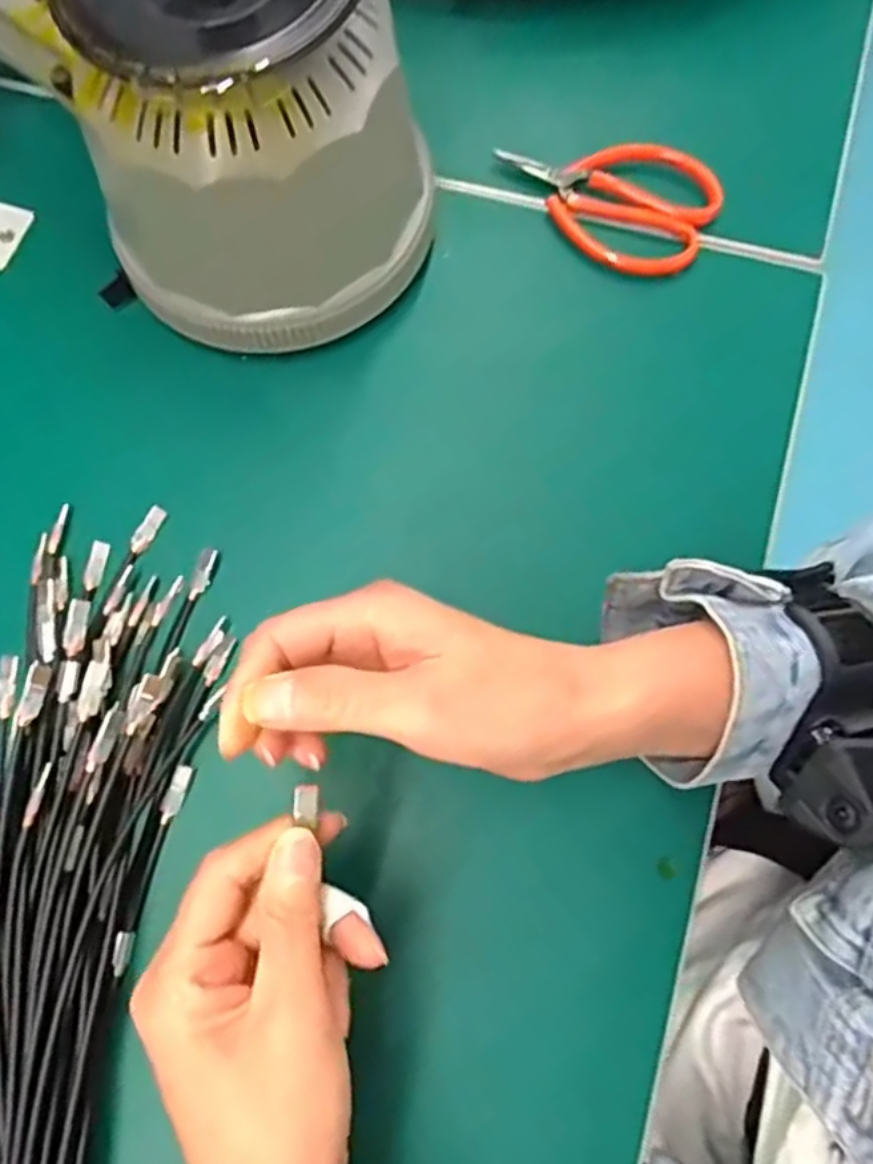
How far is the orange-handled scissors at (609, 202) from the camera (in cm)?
41.3
